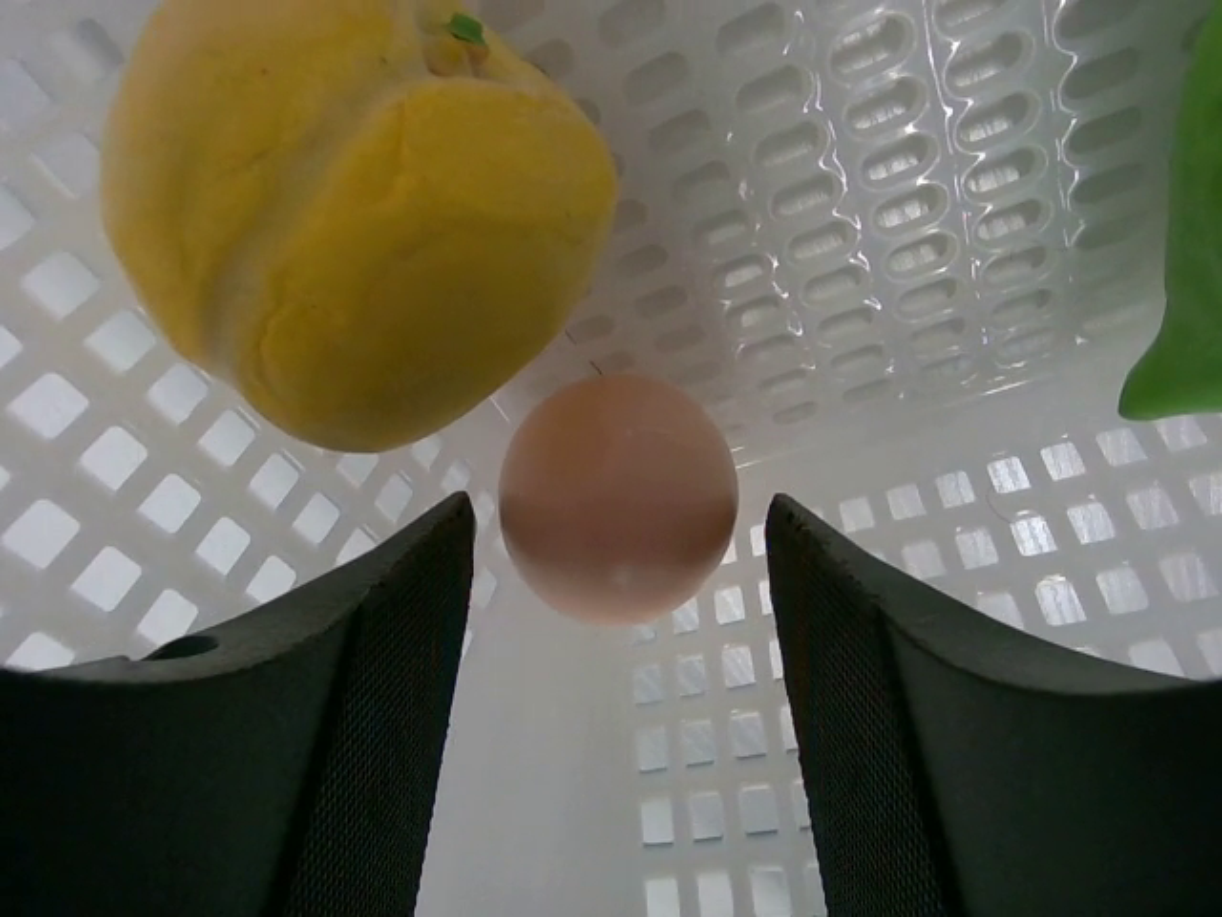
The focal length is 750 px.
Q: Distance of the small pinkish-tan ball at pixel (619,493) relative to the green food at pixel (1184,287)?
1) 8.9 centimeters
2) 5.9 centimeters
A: 1) 8.9 centimeters
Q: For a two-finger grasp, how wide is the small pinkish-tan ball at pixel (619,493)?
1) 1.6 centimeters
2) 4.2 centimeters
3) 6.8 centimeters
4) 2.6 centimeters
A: 2) 4.2 centimeters
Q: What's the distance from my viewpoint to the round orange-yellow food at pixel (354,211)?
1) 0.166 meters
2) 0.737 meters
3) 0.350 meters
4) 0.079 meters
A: 4) 0.079 meters
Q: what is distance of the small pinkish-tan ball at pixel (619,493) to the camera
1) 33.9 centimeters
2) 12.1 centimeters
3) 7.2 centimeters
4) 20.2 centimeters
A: 2) 12.1 centimeters
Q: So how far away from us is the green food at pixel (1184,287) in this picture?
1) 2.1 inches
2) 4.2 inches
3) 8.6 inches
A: 2) 4.2 inches
